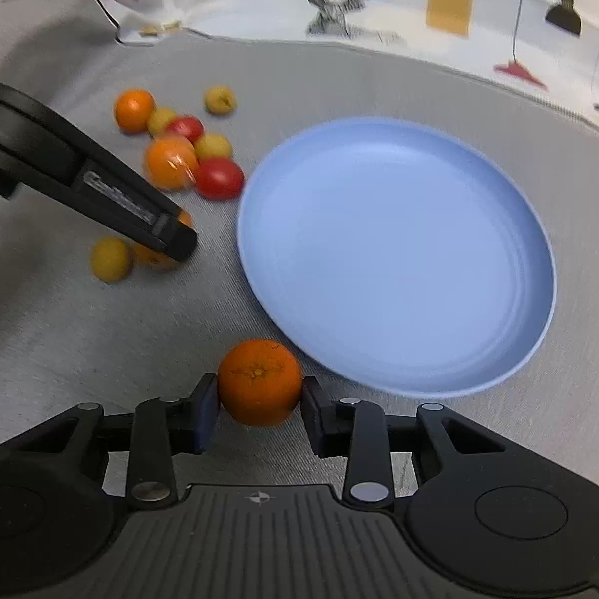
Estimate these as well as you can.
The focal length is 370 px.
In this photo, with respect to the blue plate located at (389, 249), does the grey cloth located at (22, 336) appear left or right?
left
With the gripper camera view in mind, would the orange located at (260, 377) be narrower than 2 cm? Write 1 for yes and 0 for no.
0
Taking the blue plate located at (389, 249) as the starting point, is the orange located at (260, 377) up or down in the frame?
down
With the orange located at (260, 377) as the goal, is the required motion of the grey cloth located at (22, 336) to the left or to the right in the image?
right
